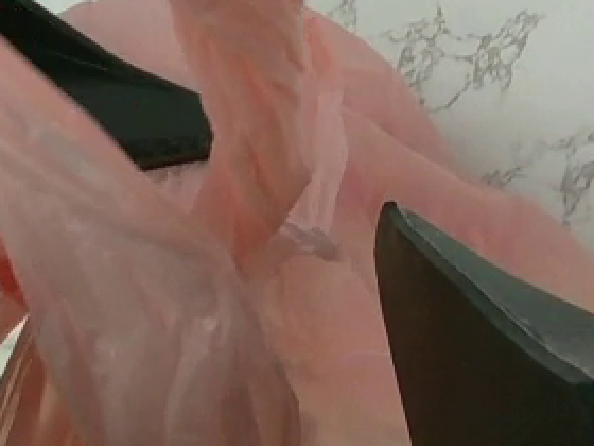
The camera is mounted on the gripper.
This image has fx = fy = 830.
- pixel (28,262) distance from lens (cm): 12.4
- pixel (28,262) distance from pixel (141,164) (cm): 4.3
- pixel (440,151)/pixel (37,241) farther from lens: pixel (440,151)
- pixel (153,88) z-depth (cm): 17.8
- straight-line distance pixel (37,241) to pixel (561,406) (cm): 7.7
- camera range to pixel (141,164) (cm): 16.1
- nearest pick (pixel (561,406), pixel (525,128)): pixel (561,406)
